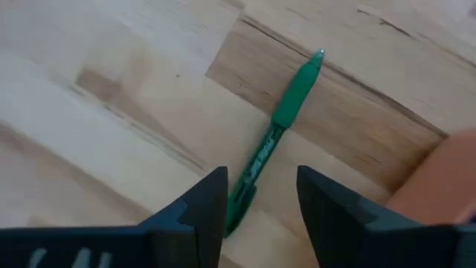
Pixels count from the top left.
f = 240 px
You point straight at the green pen seen at (279,134) after moving 1.0 centimeters right and 0.7 centimeters up.
The green pen seen at (279,134) lies ahead of the gripper tips, along the gripper axis, by 3.2 centimeters.
